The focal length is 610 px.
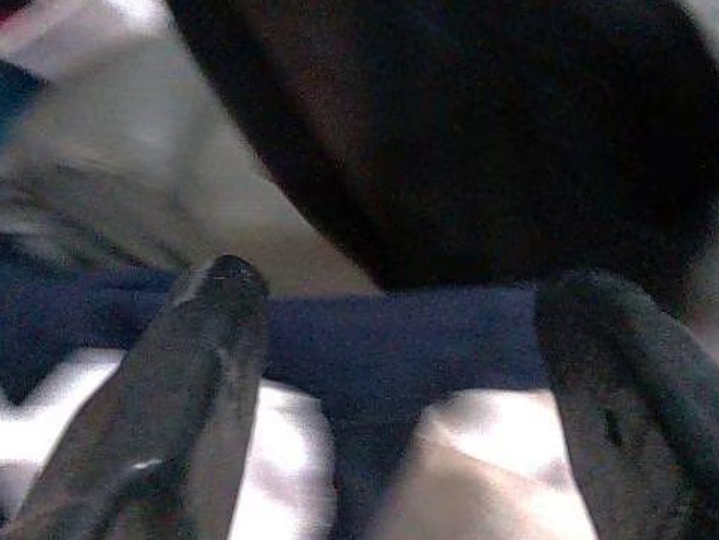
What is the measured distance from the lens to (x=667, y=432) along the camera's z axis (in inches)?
2.42

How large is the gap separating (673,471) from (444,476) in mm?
909

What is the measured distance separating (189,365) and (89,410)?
1.1cm

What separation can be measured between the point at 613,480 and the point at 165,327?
5.6cm

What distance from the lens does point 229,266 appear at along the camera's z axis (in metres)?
0.093

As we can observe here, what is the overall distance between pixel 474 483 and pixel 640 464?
2.914 feet

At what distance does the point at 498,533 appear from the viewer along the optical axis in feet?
2.774

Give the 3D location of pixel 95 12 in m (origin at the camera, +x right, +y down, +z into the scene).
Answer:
(-0.399, -0.387, 0.898)

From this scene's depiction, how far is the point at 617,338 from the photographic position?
0.074m

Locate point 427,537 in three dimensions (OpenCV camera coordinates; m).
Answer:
(0.098, 0.387, 0.882)

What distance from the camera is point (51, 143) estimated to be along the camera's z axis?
2.921 ft

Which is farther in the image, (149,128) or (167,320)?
(149,128)

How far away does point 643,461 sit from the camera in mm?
65

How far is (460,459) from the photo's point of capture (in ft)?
3.016

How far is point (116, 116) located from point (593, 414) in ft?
2.951

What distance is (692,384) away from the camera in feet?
0.209

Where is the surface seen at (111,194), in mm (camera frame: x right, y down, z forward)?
(-368, -112, 895)

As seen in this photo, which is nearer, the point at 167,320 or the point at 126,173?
the point at 167,320

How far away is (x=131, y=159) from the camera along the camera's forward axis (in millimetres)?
836
